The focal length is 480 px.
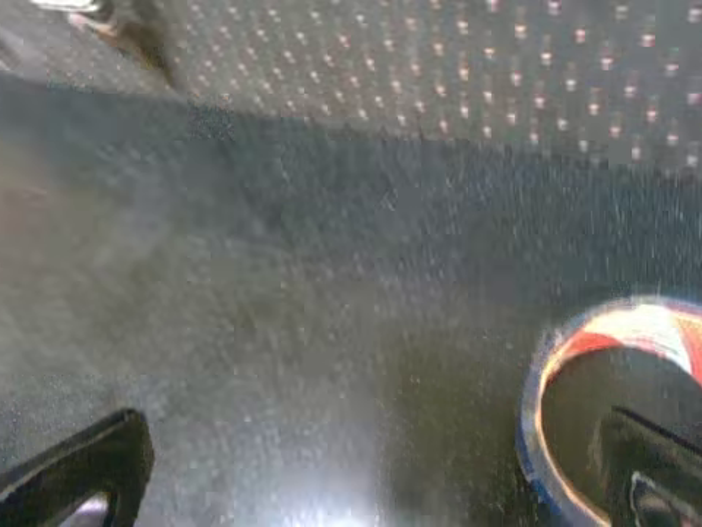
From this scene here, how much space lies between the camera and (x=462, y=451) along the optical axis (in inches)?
8.36

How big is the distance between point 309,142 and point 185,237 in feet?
0.330

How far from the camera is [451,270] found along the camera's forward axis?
0.252 metres

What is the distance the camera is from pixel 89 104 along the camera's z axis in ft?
1.300

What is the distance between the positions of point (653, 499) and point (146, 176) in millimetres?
343

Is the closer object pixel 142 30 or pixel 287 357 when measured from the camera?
pixel 287 357

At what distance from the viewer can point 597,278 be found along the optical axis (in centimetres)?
22.8

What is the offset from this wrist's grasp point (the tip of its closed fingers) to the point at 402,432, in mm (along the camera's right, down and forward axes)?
(20, 48, 124)

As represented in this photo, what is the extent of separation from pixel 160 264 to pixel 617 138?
0.272 m

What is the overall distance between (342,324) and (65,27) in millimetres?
292

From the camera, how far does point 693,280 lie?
0.216 meters

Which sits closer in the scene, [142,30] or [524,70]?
[524,70]

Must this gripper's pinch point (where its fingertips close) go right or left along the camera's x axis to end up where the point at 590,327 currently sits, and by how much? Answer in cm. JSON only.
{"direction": "right", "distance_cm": 8.6}

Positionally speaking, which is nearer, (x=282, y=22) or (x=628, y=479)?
(x=628, y=479)

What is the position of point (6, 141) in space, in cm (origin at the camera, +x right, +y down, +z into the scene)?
(-28.2, -10.0, 40.3)

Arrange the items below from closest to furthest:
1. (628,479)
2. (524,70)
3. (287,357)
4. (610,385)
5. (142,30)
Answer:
(628,479) < (610,385) < (524,70) < (287,357) < (142,30)

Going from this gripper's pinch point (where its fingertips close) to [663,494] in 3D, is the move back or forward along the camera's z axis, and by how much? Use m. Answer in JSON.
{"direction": "back", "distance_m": 0.026}

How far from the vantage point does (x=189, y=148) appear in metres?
0.344

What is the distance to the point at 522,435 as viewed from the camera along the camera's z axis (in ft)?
0.665

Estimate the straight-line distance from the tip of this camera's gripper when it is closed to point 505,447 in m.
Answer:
0.136

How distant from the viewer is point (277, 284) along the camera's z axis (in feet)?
0.906

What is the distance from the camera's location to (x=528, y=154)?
26.9 cm

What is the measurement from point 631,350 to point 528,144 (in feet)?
0.403

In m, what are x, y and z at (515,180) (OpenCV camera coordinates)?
(0.092, -0.046, 0.264)

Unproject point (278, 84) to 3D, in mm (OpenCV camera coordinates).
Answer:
(-46, -114, 308)

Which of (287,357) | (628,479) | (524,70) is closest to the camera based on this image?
(628,479)

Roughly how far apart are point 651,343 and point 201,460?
0.722 ft
